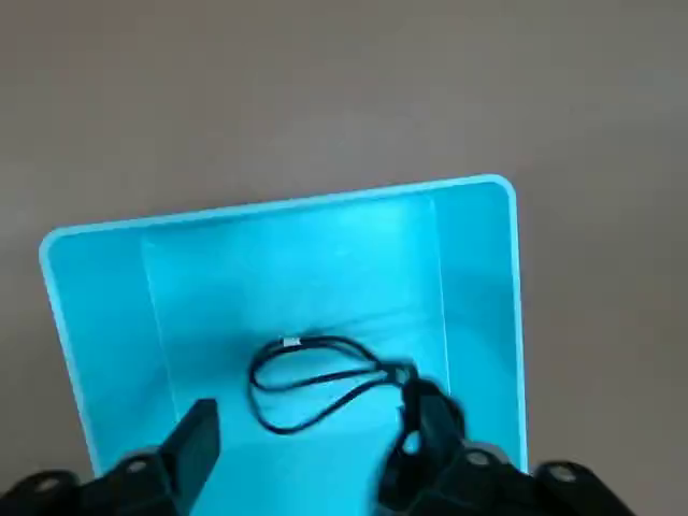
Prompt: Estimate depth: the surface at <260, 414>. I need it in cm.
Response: 32 cm

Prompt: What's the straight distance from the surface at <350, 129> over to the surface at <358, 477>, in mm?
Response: 275 mm

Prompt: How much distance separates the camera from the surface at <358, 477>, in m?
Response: 0.34 m

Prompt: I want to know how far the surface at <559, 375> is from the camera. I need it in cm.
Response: 35 cm

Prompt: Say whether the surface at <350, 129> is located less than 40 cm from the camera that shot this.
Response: yes

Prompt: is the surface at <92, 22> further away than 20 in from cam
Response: no

